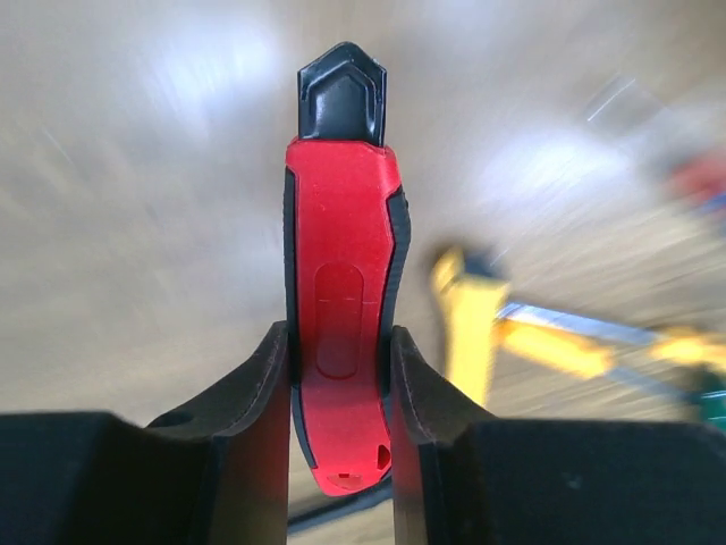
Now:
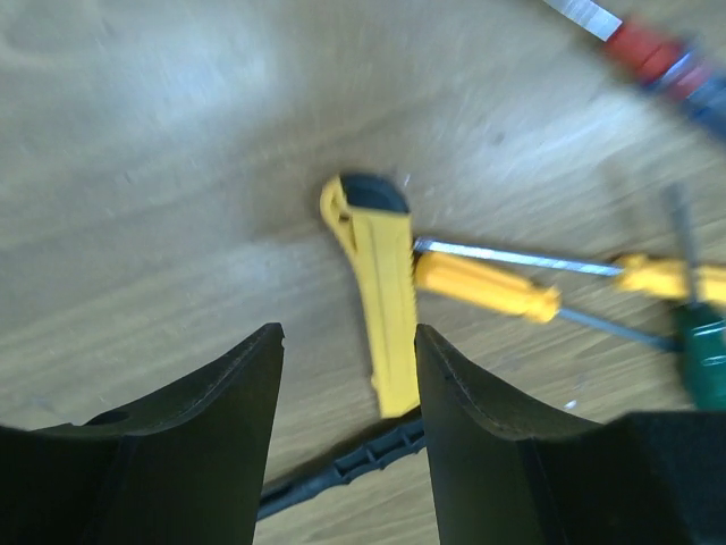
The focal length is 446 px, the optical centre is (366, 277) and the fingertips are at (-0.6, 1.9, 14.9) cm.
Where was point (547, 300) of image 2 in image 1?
[601, 358]
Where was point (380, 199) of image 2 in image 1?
[486, 267]
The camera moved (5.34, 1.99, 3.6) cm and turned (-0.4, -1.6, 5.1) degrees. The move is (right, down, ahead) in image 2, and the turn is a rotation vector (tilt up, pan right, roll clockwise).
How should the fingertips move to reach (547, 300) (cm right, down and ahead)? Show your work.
Match in image 1: (601, 358)
Lens distortion: small
Without the rotation = (601, 358) rotated by (0.4, 1.6, -5.1) degrees = (623, 334)
Disparity in x = 623 - 547 = 76 px
Pixels from centre = 623 - 366 = 257 px
Depth = (focal length · move right - pixels from centre · move ahead) / disparity = (446 · 5.34 - 257 · 3.6) / 76 = (2381.64 - 925.2) / 76 = 1456.44 / 76 = 19.2 cm
Right of the camera = (x - centre x) · depth / focal length = (547 - 366) · 19.2 / 446 = 7.8 cm
Down from the camera = (y - centre y) · depth / focal length = (300 - 277) · 19.2 / 446 = 1.0 cm
From the fingertips = (right, down, depth) - fingertips = (7.8, 1.0, 19.2) - (-0.6, 1.9, 14.9) = (8.4, -0.9, 4.3) cm
Would closing now pinch that exact spot? no
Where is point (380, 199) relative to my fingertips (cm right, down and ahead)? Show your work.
Match in image 1: (486, 267)
Lens distortion: small
Without the rotation = (486, 267) rotated by (0.4, 1.6, -5.1) degrees = (498, 253)
Disparity in x = 498 - 380 = 118 px
Pixels from centre = 498 - 366 = 132 px
Depth = (focal length · move right - pixels from centre · move ahead) / disparity = (446 · 5.34 - 132 · 3.6) / 118 = (2381.64 - 475.2) / 118 = 1906.44 / 118 = 16.2 cm
Right of the camera = (x - centre x) · depth / focal length = (380 - 366) · 16.2 / 446 = 0.5 cm
Down from the camera = (y - centre y) · depth / focal length = (199 - 277) · 16.2 / 446 = -2.8 cm
From the fingertips = (right, down, depth) - fingertips = (0.5, -2.8, 16.2) - (-0.6, 1.9, 14.9) = (1.1, -4.7, 1.3) cm
Would closing now pinch that exact spot? no
